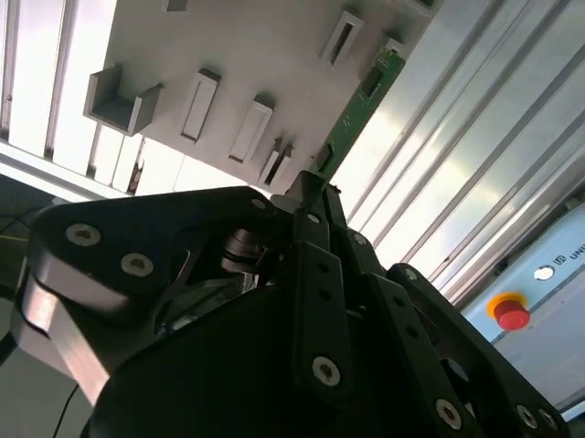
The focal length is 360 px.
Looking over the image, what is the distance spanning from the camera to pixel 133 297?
0.225ft

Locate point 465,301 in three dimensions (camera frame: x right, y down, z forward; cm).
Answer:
(19.5, 9.5, 40.2)

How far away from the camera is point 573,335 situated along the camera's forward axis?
38.1 cm

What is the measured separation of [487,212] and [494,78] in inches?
4.92

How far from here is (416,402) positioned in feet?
0.220

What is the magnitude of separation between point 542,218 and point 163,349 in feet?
1.264

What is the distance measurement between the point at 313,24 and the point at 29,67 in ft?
0.767

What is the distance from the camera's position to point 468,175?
32.5cm

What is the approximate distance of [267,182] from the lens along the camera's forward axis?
30.8cm

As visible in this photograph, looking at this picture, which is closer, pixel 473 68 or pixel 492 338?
pixel 473 68

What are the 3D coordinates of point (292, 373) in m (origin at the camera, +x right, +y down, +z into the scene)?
(0.000, 0.027, 0.063)

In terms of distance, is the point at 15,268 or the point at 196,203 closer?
the point at 196,203

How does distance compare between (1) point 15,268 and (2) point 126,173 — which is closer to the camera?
(2) point 126,173

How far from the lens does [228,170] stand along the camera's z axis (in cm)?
32.4

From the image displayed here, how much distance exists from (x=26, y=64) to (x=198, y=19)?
0.501 ft

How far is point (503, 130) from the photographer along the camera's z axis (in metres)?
0.302

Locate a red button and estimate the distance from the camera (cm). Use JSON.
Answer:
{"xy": [513, 315], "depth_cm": 34.1}

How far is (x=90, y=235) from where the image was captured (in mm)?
75

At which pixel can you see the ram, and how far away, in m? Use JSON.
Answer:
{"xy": [360, 99], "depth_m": 0.173}
